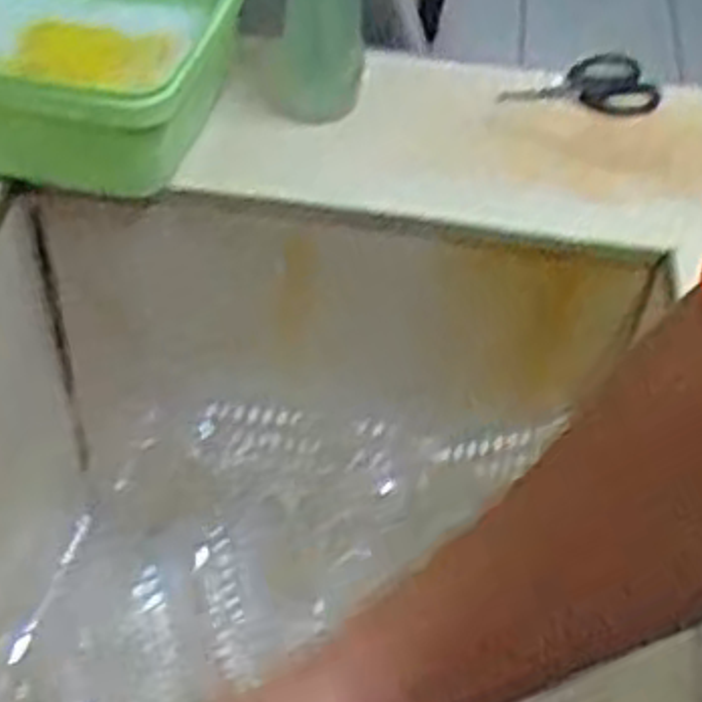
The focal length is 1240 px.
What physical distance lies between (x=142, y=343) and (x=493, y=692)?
475 millimetres

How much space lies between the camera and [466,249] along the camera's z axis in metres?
0.760

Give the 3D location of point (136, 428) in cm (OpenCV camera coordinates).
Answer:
(-15.2, 5.5, 88.5)

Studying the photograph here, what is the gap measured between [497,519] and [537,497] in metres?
0.017

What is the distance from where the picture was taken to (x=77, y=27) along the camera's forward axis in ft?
2.670

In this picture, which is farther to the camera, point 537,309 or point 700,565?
point 537,309

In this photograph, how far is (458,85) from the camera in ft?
2.806

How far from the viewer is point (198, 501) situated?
0.872 m

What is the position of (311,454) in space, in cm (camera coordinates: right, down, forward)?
(-2.7, 7.2, 86.5)

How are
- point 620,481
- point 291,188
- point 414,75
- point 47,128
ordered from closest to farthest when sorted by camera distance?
1. point 620,481
2. point 47,128
3. point 291,188
4. point 414,75

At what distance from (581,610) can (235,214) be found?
395mm

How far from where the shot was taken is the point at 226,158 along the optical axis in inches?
29.73

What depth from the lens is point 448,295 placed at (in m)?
0.795

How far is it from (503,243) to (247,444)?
0.240 meters

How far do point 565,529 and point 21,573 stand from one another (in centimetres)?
49.4

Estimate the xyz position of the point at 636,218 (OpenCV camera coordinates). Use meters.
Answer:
(0.174, -0.081, 0.753)

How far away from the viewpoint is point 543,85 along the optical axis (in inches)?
33.92

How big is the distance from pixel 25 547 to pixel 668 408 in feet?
1.737

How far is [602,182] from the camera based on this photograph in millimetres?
792

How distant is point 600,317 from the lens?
77.8 centimetres

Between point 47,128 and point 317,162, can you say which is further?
point 317,162

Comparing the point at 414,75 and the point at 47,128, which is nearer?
the point at 47,128

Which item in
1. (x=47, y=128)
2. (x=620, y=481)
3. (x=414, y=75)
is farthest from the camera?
(x=414, y=75)
